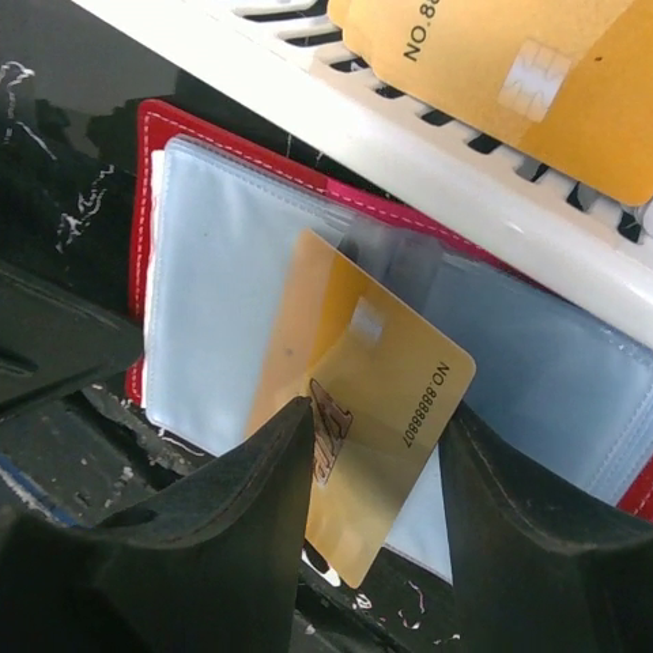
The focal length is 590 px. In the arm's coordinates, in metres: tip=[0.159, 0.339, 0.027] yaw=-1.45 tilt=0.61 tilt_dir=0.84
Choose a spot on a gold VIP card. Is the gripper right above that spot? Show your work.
Gold VIP card: at (355, 353)
Going straight down, the gripper lands at: (375, 408)
Error right in the image ≈ -0.003 m
Error up in the image ≈ 0.017 m
Image right, in the arm's axes = (cos(yaw), sin(yaw)) = (cos(-1.45), sin(-1.45)) = (0.121, -0.993)
Image up, in the arm's axes = (-sin(yaw), cos(yaw)) = (0.993, 0.121)
Move = error right × image right + error up × image up = -0.003 × (0.121, -0.993) + 0.017 × (0.993, 0.121) = (0.017, 0.005) m
Target = tip + move = (0.159, 0.339) + (0.017, 0.005) = (0.176, 0.344) m
Length of the move = √(0.017² + 0.005²) = 0.018 m
Lined up (within 0.02 m)? 0.018 < 0.02, so yes
